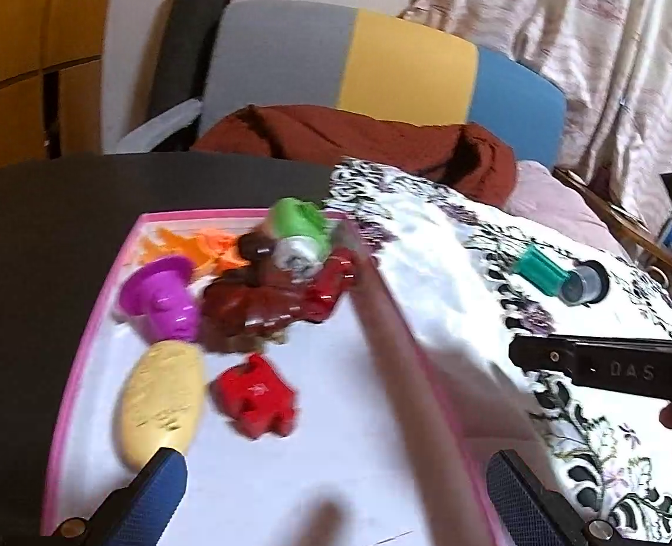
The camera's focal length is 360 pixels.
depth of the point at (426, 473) 0.17m.
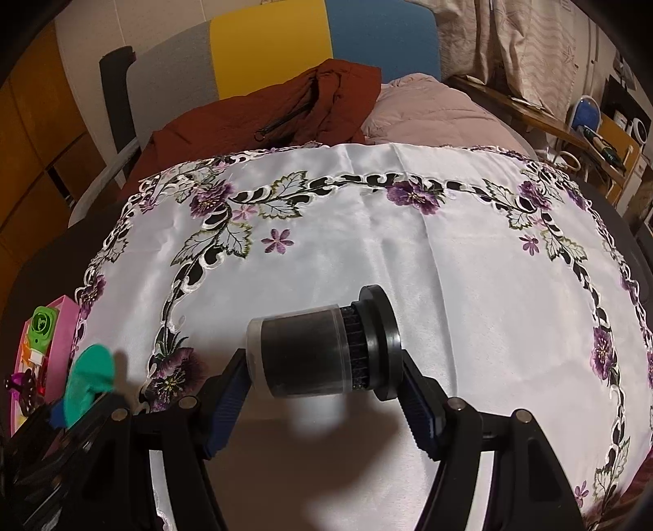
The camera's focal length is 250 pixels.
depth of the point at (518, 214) 0.23m.
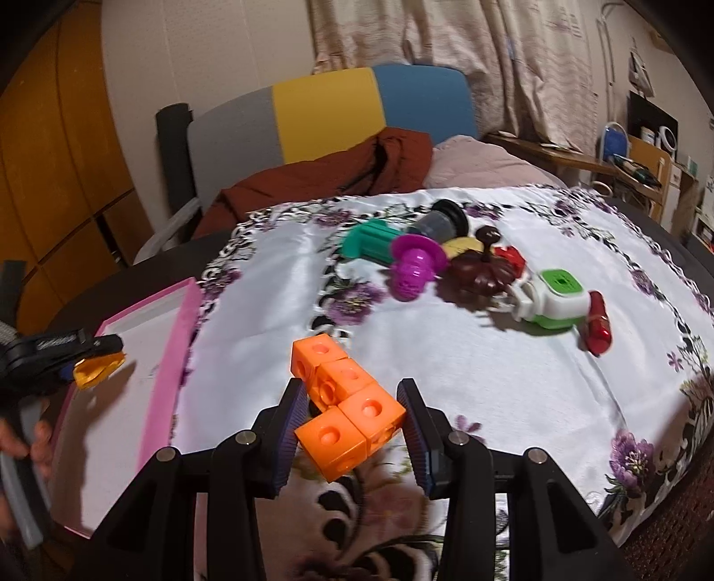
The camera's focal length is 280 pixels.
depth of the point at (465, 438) 0.08m.
